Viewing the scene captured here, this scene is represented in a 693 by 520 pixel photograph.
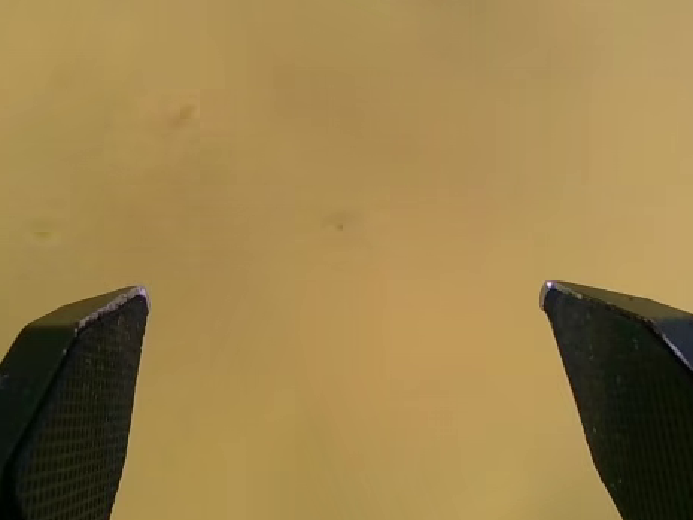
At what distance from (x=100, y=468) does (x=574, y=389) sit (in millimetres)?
75

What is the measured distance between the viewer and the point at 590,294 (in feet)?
0.31

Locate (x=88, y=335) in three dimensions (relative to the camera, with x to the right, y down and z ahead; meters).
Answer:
(-0.034, 0.010, 0.073)

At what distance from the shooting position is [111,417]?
0.08 meters

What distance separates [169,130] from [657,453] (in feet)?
0.48

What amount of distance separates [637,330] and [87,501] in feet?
0.24

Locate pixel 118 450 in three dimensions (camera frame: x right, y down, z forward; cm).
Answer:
(-3.5, 2.9, 8.6)

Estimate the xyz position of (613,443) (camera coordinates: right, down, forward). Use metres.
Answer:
(0.038, 0.026, 0.086)

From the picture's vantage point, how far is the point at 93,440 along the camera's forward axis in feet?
0.24

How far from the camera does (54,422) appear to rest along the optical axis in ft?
0.20

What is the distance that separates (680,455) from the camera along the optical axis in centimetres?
7.1

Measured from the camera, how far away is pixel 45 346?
0.07m

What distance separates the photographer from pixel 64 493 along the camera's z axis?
64 mm

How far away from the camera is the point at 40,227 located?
0.15 meters

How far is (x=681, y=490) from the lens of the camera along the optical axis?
0.07 meters
